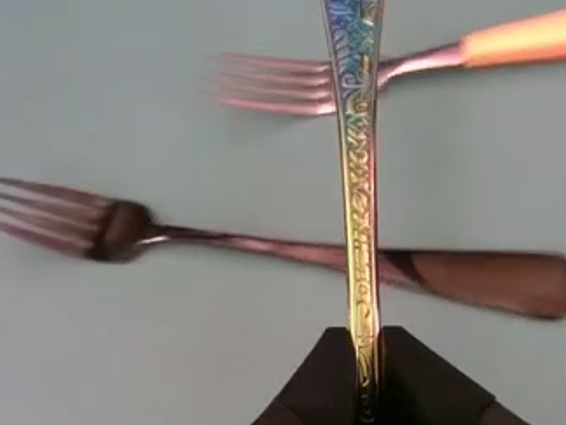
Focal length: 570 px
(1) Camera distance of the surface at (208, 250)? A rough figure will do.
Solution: roughly 0.20 m
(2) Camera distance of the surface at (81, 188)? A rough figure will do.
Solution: roughly 0.23 m
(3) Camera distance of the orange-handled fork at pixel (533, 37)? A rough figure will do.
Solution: roughly 0.18 m
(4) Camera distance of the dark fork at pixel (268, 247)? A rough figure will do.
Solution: roughly 0.19 m
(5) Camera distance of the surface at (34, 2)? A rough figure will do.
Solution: roughly 0.31 m
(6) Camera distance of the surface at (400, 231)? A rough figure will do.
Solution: roughly 0.17 m
